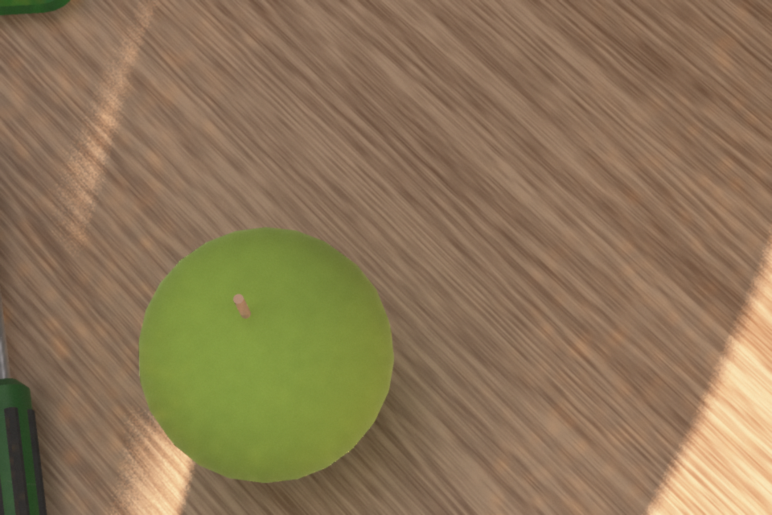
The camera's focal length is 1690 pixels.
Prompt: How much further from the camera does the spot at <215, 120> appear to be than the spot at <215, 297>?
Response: roughly 87 mm

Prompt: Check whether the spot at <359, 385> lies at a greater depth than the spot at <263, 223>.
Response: no

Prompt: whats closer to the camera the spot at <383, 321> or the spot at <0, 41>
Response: the spot at <383, 321>

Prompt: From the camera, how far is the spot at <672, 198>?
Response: roughly 480 mm

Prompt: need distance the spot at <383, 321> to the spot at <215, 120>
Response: roughly 104 mm

